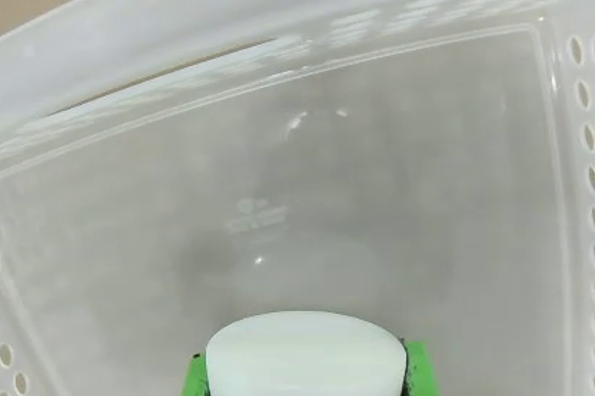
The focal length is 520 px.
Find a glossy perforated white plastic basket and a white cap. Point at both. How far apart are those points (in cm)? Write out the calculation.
Glossy perforated white plastic basket: pixel (479, 144), depth ~ 14.2 cm
White cap: pixel (296, 378), depth ~ 13.3 cm
Difference across the image ~ 8.3 cm
Depth difference = 14.2 - 13.3 = 0.9 cm
Distance = sqrt(difference across the image**2 + depth difference**2) = sqrt(8.3**2 + 0.9**2) = 8.3 cm
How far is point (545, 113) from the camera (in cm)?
13.8
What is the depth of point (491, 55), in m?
0.132
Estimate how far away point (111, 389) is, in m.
0.178
